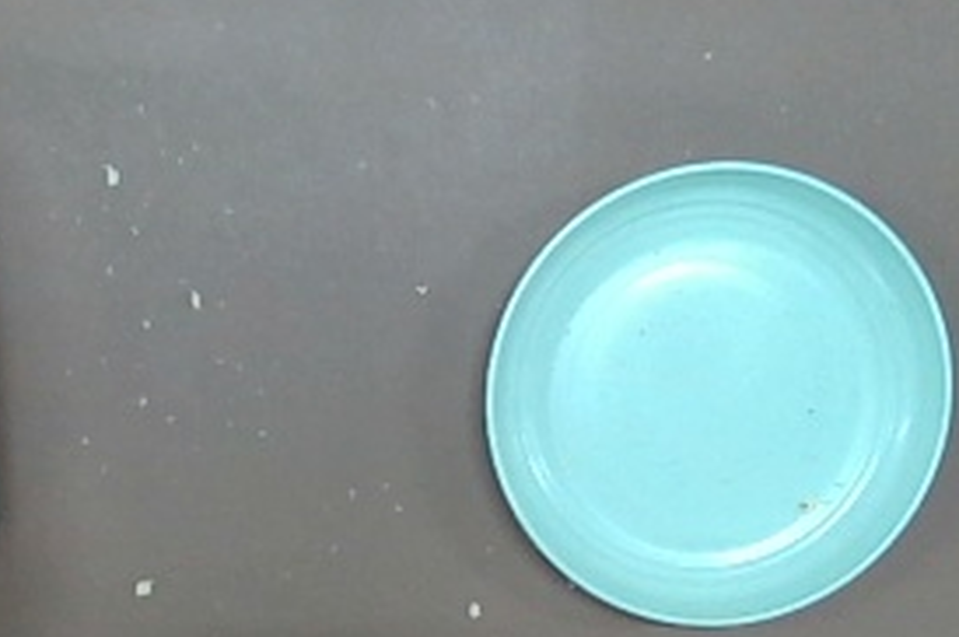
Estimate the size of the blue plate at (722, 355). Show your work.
Physical size ≈ 19.8 cm
Edges: (553, 560), (885, 229)
Size in pixels = √((885 - 553)² + (560 - 229)²) = 469 px
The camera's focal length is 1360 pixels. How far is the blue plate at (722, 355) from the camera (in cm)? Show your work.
Distance = focal length × physical size / size in pixels = 1360 × 19.8 / 469 = 57.4 cm
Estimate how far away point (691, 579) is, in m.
0.601
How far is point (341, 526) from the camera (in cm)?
61.5
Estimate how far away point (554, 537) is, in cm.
59.7
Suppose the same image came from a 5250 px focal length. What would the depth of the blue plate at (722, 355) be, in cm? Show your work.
Distance = focal length × physical size / size in pixels = 5250 × 19.8 / 469 = 221.6 cm
